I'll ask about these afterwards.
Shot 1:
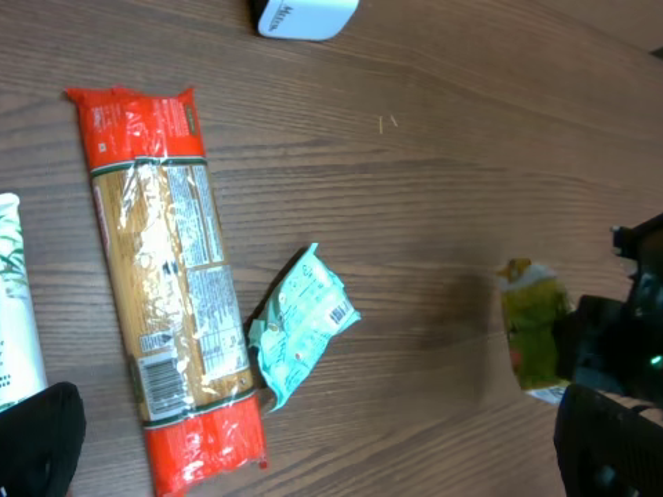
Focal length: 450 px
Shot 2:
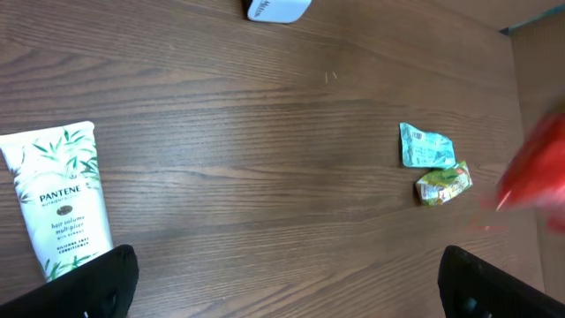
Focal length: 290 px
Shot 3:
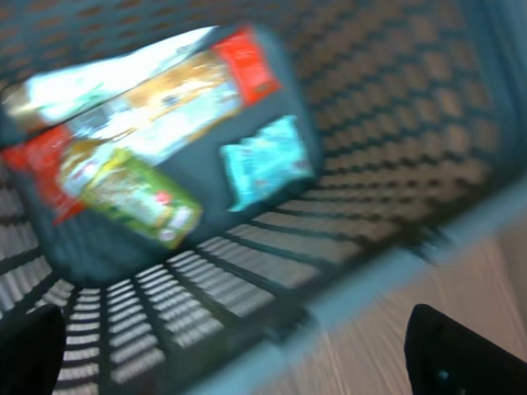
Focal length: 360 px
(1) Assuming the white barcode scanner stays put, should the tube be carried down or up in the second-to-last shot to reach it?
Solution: Up.
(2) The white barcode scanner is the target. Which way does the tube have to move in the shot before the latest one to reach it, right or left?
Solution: Right.
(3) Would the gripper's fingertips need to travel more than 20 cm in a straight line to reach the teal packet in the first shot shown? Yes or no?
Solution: Yes.
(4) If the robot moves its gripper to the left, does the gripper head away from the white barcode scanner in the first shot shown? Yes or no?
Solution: No.
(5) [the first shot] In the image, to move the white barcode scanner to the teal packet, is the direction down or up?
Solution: Down.
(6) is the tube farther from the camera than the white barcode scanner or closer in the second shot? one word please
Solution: Closer.
